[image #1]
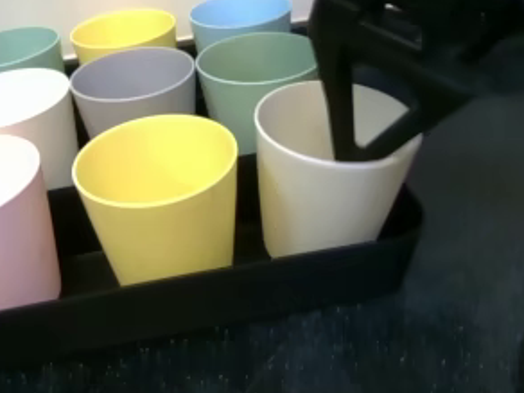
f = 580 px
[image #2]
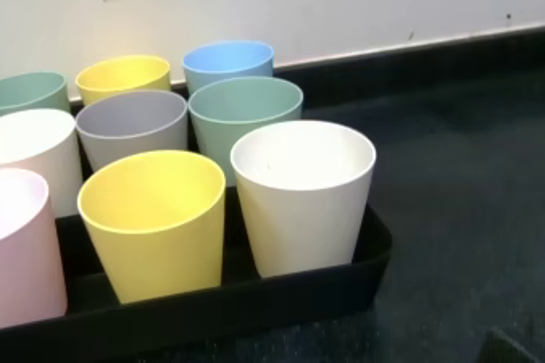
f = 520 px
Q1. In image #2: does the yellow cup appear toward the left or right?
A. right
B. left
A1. B

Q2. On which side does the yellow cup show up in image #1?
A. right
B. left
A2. B

